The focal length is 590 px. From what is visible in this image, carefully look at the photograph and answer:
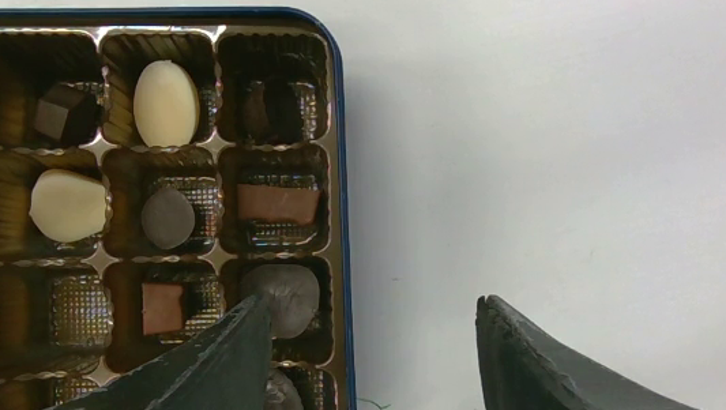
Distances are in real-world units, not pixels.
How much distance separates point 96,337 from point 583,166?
23.9cm

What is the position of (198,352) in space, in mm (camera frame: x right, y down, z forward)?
(-29, 26, 102)

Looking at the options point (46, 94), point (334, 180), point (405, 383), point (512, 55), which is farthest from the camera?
point (512, 55)

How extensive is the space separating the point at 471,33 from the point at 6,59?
0.20m

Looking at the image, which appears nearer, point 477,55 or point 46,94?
point 46,94

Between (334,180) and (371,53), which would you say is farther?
(371,53)

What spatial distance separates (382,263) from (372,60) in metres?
0.10

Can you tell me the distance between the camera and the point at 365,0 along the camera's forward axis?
288 millimetres

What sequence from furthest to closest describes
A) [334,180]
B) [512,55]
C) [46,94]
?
[512,55], [46,94], [334,180]

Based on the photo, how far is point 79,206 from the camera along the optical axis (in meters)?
0.24

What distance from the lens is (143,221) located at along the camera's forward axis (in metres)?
0.25

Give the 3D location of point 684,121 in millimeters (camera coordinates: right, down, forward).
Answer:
(162, -42, 294)

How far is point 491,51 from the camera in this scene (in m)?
0.29

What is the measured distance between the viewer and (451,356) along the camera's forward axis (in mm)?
273

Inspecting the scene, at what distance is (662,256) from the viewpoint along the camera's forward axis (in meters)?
0.29

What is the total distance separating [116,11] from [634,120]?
0.24m

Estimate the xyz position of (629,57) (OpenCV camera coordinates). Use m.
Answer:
(0.134, -0.073, 0.295)

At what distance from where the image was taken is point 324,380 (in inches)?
10.07

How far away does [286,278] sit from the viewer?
24.6 cm

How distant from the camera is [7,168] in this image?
0.759 ft

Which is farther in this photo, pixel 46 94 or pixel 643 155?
pixel 643 155

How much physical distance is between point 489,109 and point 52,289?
0.703 feet

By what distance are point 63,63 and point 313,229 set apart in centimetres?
12.3
